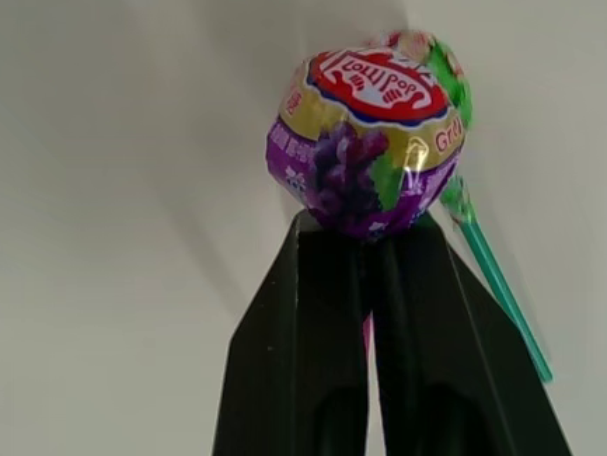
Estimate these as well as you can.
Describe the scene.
A dark gripper is at a wrapped lollipop with a purple and gold wrapper showing grapes and a red label. Behind it is another lollipop with a green and red wrapper and a teal stick. Both are against a plain, pale surface.

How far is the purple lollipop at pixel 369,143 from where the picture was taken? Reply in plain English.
Depth: 2.9 in.

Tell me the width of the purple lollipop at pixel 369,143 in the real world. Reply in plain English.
Best guess: 1.1 in.

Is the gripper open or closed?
The gripper looks nearly closed, with its fingers close together at the lollipop.

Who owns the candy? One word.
Unknown

